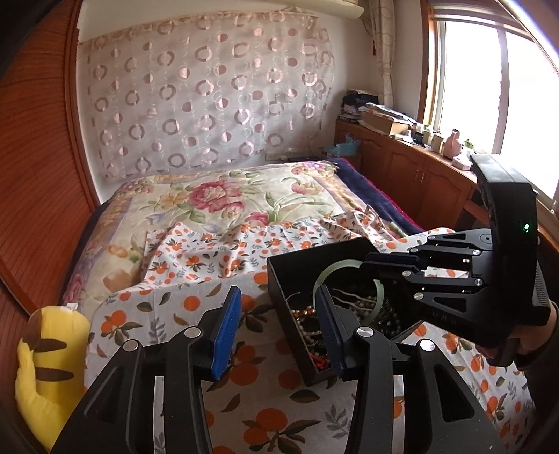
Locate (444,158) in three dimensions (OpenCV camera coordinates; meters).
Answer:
(1.164, -0.560, 1.111)

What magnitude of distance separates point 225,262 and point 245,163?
1551 mm

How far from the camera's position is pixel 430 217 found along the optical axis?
1.210m

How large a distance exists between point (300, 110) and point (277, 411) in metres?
2.116

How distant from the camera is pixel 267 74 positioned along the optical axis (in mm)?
1475

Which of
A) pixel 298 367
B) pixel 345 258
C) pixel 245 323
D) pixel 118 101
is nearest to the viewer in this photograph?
pixel 298 367

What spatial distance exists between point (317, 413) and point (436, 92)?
7.385ft

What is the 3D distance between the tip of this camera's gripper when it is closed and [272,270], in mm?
76

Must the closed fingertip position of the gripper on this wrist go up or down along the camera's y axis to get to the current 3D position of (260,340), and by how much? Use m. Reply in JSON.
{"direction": "down", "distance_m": 0.071}

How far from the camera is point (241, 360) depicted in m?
0.186

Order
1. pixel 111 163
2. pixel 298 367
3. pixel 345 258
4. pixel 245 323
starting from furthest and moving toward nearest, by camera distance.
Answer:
pixel 111 163
pixel 345 258
pixel 245 323
pixel 298 367

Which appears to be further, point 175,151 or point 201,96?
point 175,151

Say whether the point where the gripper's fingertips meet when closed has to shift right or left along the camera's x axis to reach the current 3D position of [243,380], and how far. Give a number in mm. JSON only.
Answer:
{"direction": "left", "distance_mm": 34}

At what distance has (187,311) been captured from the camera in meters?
0.226

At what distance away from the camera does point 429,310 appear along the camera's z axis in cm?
10.9

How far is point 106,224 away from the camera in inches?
27.32

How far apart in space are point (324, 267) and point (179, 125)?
6.079 feet

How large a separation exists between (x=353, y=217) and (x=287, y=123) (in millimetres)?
1449

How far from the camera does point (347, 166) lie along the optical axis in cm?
128.4

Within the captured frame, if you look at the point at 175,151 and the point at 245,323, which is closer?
the point at 245,323

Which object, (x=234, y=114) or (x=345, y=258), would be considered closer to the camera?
(x=345, y=258)

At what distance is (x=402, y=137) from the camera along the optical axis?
1357 mm

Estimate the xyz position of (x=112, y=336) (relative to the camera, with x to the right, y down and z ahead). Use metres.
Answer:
(-0.203, 0.120, 0.182)

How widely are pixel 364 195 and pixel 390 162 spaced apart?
700 millimetres

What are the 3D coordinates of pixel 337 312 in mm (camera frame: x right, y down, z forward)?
(26, 33, 89)

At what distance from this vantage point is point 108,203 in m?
0.871

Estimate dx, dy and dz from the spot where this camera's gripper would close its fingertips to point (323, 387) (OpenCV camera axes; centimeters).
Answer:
(4.2, 10.7, 3.4)
